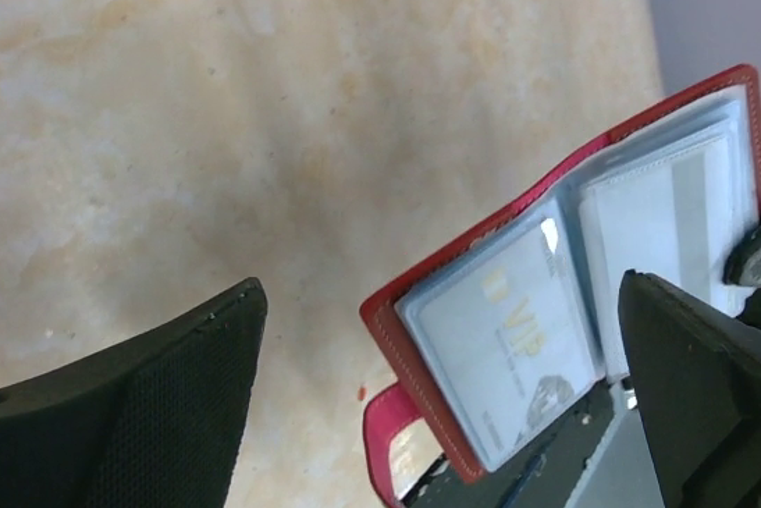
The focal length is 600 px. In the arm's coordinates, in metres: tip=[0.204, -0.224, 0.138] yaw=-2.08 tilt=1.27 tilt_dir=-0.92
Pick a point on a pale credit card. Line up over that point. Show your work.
Pale credit card: pixel (495, 320)
Where the gripper would land: (184, 300)
Error right in the picture ~ 0.045 m
Error up in the picture ~ -0.007 m
Picture right, in the arm's axes = (cos(yaw), sin(yaw)) = (cos(-2.08), sin(-2.08)) = (-0.487, -0.873)
Picture up, in the arm's axes = (-sin(yaw), cos(yaw)) = (0.873, -0.487)
Move = error right * picture right + error up * picture up = 0.045 * (-0.487, -0.873) + (-0.007) * (0.873, -0.487) = (-0.028, -0.036) m
Goal = tip + move = (0.204, -0.224) + (-0.028, -0.036) = (0.176, -0.260) m
Length of the move = sqrt((-0.028)**2 + (-0.036)**2) = 0.046 m
Lined up before the move (within 0.02 m)? 0.046 >= 0.02, so no
